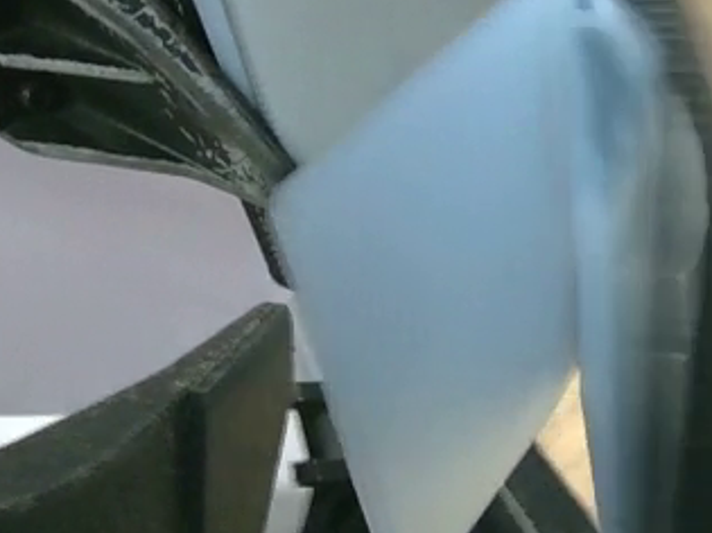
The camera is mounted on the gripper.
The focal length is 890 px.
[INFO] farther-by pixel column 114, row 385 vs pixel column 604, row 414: 66.5 centimetres
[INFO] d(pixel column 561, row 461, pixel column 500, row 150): 44.3 centimetres
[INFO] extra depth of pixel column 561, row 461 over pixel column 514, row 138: 40.9 centimetres
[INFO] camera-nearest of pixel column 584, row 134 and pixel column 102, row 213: pixel column 584, row 134
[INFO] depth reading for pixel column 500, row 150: 13.1 centimetres
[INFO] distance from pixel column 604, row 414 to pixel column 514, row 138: 4.2 centimetres
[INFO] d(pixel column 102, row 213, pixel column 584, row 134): 61.1 centimetres
